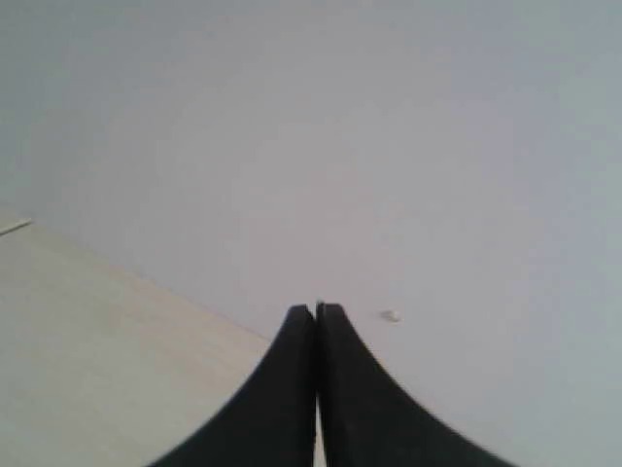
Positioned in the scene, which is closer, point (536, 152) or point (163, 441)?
point (163, 441)

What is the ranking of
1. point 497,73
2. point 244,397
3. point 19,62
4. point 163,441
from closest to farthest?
point 244,397
point 163,441
point 497,73
point 19,62

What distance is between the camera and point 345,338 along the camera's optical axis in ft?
0.314

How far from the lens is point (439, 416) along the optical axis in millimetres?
710

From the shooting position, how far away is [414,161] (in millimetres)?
610

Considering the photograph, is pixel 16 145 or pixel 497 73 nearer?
pixel 497 73

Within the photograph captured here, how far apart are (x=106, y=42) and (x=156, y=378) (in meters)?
0.409

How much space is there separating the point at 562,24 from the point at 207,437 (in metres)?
0.614

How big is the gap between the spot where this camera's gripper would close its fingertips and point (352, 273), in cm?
54.8

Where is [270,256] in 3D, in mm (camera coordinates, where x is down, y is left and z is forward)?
(62, 54, 665)

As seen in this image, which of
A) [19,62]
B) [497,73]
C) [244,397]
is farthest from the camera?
[19,62]

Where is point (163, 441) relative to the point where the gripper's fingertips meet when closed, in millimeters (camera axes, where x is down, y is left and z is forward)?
(183, 138, 334)

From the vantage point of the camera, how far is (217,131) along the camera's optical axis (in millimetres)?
622

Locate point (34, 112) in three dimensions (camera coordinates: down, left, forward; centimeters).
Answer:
(-13.1, 36.1, 63.5)

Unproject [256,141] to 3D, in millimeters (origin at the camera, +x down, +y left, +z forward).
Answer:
(-91, 69, 621)

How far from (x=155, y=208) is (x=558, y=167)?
0.525m

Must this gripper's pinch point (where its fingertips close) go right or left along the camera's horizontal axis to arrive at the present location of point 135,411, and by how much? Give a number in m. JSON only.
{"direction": "left", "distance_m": 0.170}

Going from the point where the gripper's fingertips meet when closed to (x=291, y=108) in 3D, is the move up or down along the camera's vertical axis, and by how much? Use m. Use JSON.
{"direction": "up", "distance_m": 0.163}

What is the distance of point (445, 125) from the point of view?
0.594 metres

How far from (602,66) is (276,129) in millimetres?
388

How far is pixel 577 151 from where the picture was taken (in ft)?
1.936

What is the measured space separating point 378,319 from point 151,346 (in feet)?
1.000

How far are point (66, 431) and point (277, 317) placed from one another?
1.060 ft

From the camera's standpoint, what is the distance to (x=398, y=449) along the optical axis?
0.061 meters

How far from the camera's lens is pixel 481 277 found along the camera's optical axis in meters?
0.646

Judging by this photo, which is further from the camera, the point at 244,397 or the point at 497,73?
the point at 497,73

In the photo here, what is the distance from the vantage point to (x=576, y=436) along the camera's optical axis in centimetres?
69.9
